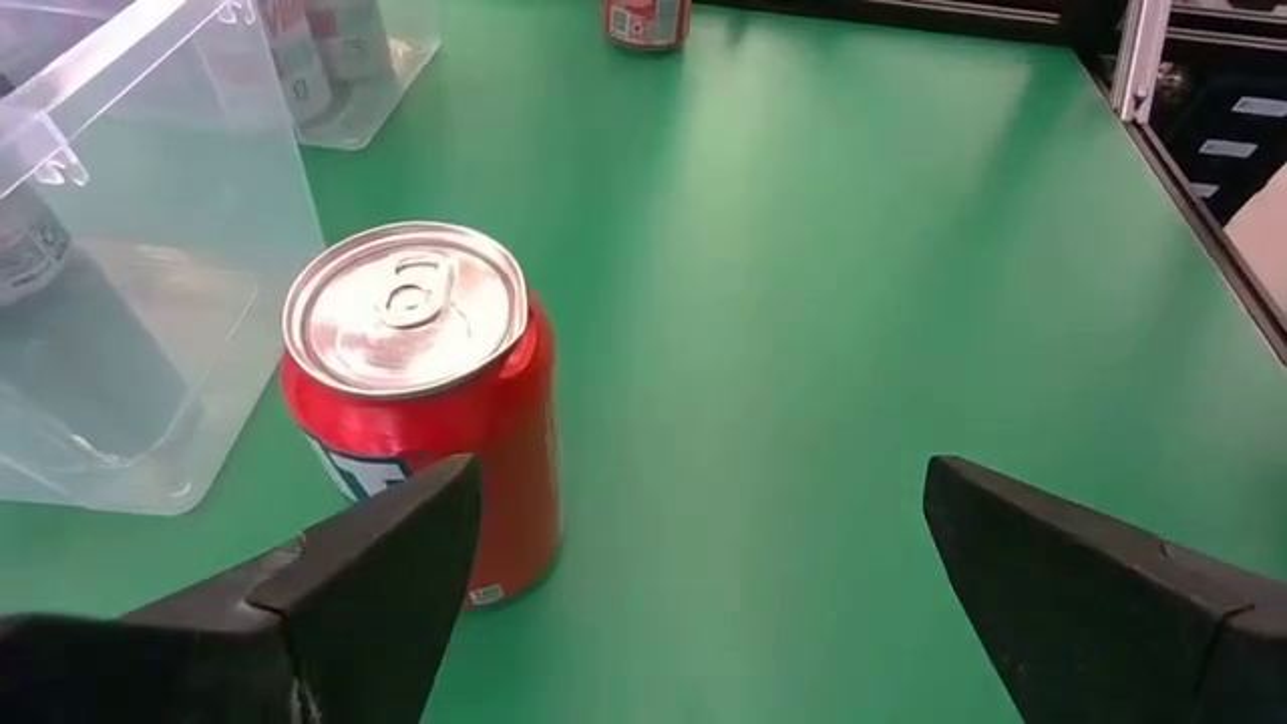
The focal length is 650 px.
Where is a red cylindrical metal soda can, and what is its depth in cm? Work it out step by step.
Location: (417, 360)
Opposite edges: (297, 420), (551, 410)
Apparent size = √((551 − 297)² + (420 − 410)²) = 254 px
Physical size ≈ 5.5 cm
Distance from the camera = focal length × physical size / apparent size = 650 × 5.5 / 254 = 14.1 cm
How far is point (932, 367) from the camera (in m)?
0.31
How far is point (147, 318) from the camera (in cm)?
21.1
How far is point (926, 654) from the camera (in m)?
0.22
